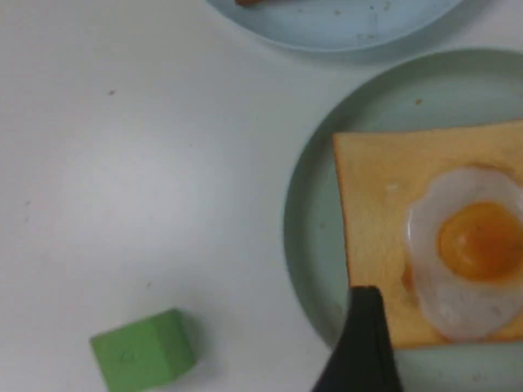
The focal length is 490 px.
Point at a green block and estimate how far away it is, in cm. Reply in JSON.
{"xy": [144, 354], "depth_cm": 24.2}
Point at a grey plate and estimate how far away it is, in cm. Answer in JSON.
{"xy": [463, 87], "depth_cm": 26.1}
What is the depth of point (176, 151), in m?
0.28
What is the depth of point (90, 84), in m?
0.28
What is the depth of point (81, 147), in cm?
28.4
